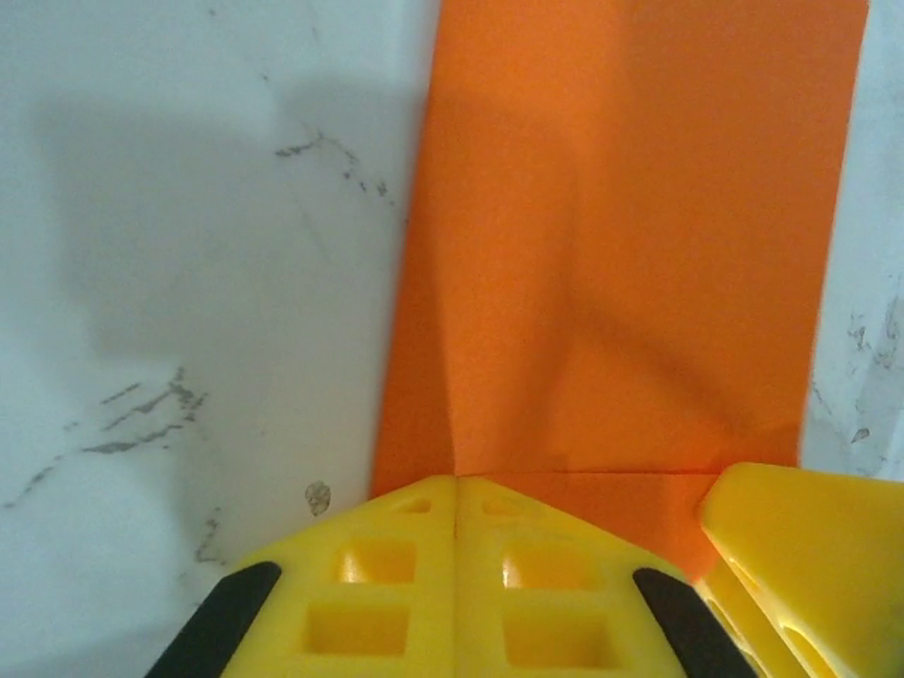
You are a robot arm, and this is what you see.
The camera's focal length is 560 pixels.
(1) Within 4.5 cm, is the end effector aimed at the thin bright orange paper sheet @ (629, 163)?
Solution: No.
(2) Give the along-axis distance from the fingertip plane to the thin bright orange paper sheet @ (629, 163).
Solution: 3.2 cm.
